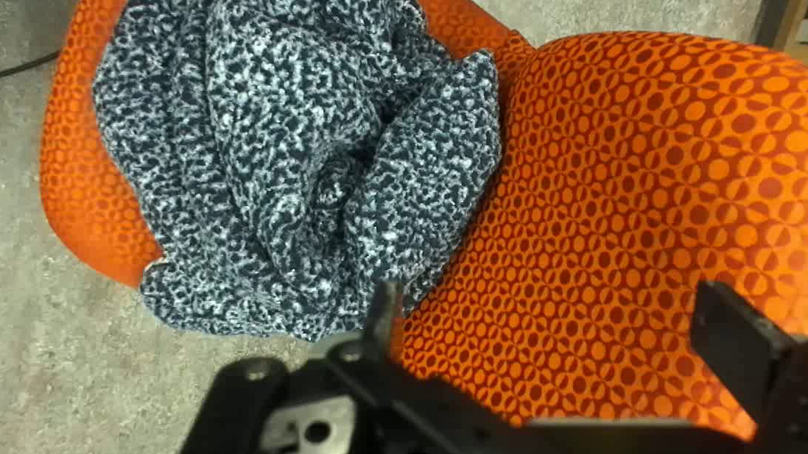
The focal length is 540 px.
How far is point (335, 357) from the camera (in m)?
0.113
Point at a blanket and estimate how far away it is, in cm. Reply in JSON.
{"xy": [298, 121], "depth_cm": 44.4}
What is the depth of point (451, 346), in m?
0.520
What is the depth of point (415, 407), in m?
0.091
